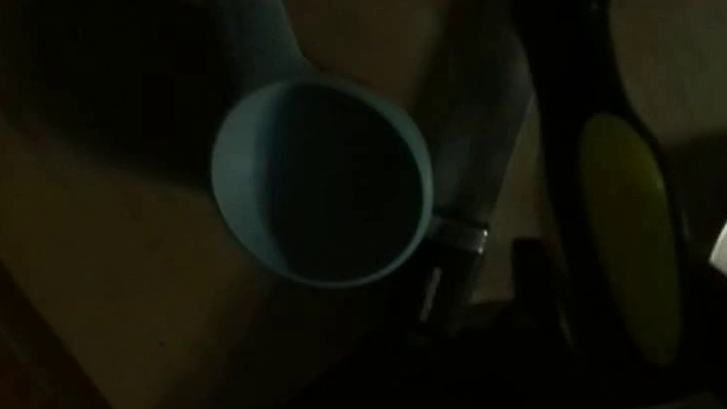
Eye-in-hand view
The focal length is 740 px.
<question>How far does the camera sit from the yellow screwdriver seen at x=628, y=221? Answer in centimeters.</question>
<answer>The camera is 13.2 cm from the yellow screwdriver seen at x=628, y=221.</answer>
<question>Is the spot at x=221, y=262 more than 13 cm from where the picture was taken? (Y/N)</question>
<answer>Y</answer>
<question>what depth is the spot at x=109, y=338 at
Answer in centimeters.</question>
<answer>Roughly 32.4 cm.</answer>
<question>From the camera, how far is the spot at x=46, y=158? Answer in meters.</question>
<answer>0.300 m or so.</answer>
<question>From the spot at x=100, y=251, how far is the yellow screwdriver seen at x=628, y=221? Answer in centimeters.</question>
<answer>It's about 23.4 cm.</answer>
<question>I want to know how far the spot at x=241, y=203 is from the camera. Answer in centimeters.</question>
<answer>Its depth is about 25.0 cm.</answer>
